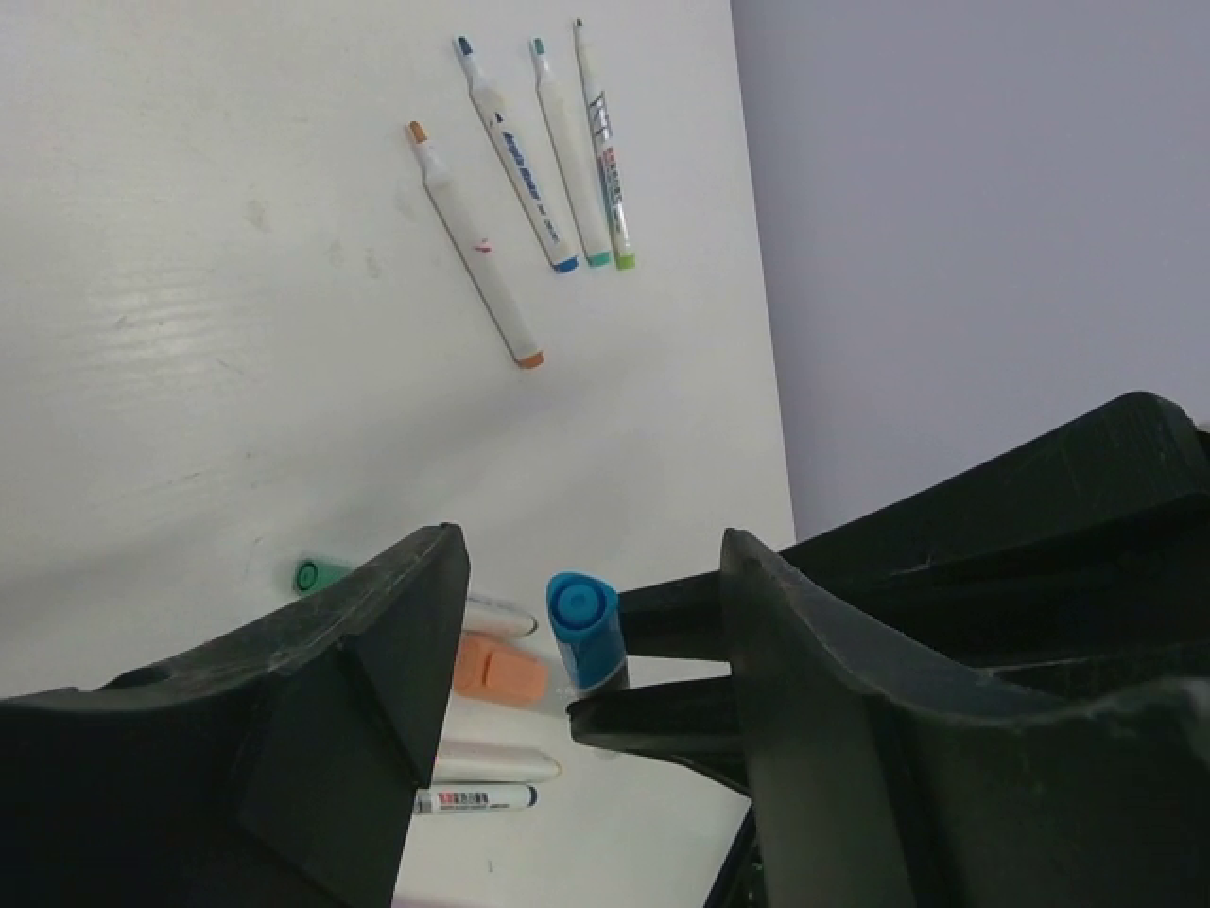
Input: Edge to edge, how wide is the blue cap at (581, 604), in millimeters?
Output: 12 millimeters
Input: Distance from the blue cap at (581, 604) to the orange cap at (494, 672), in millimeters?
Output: 182 millimeters
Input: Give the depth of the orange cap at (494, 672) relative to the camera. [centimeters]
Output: 29.5 centimeters
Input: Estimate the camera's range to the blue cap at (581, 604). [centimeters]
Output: 12.7 centimeters
